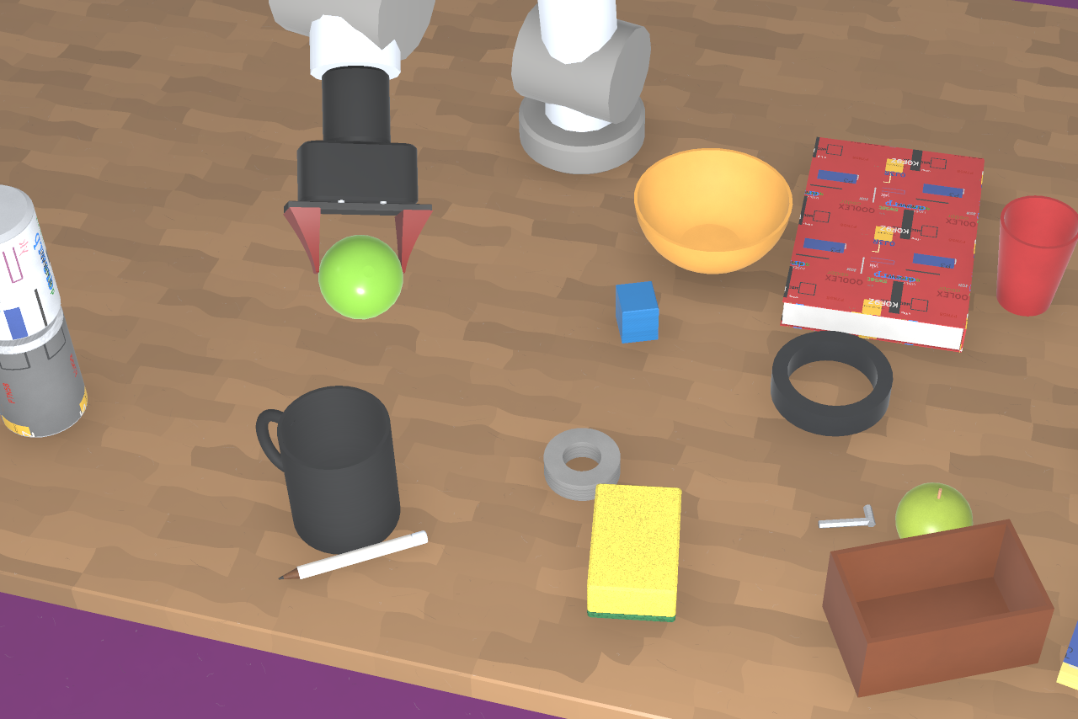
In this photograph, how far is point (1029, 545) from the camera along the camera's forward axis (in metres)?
1.46

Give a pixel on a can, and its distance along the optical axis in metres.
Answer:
(41, 382), 1.511 metres

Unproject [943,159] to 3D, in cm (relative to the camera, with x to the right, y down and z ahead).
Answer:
(38.5, -19.0, 174.1)

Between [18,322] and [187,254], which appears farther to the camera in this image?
[187,254]

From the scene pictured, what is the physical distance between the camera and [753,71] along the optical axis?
189.2 centimetres

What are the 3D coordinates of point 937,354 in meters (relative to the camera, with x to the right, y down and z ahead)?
(0.349, -0.005, 1.604)

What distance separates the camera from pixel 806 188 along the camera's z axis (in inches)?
67.59

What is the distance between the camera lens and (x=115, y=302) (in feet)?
5.49

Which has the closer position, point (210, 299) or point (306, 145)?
point (306, 145)

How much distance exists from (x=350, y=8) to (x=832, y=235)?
501 mm

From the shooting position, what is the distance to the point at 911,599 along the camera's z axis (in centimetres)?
141.8

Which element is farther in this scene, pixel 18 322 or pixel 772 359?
pixel 772 359

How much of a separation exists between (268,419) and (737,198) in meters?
0.52

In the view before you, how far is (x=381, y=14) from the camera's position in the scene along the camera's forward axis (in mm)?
1439

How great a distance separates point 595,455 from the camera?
1523 mm

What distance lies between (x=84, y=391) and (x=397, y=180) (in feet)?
1.13

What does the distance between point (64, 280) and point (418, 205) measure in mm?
408

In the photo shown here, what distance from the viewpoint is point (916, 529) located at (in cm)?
141.7
